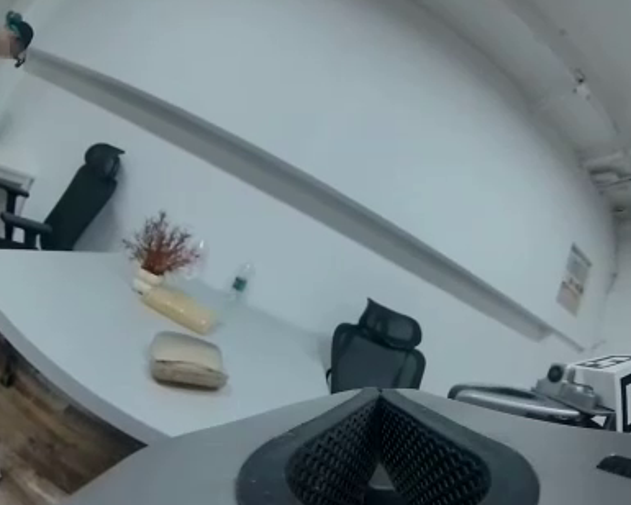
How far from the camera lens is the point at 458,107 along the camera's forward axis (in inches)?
51.33

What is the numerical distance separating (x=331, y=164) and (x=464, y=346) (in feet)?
4.696

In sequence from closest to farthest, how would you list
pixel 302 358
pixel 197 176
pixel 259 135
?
pixel 302 358, pixel 259 135, pixel 197 176

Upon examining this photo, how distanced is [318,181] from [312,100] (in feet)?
1.487

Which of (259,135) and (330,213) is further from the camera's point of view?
(330,213)

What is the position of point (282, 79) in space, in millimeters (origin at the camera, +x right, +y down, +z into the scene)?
(-211, -934, 1233)

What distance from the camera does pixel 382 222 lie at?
50.62 inches

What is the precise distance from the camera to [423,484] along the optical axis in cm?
6.1

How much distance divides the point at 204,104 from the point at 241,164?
37.9cm

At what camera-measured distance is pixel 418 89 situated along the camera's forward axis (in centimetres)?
128.7

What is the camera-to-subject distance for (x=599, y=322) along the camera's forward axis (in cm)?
138.3

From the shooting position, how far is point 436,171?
1277 millimetres

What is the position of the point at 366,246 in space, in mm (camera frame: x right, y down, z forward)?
(285, -34, 1384)

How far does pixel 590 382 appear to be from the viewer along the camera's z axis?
114mm

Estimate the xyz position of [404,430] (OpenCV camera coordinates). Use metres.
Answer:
(0.031, 0.069, 0.078)

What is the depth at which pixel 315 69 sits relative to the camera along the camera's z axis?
124.8 cm

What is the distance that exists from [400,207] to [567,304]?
5.652 feet

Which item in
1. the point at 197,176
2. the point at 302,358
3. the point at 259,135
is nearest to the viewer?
the point at 302,358

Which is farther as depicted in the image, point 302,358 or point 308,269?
point 308,269

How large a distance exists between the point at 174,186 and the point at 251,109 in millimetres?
579

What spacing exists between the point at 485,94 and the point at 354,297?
168.7 cm

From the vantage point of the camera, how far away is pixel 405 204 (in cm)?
125.6

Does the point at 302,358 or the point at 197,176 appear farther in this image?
the point at 197,176
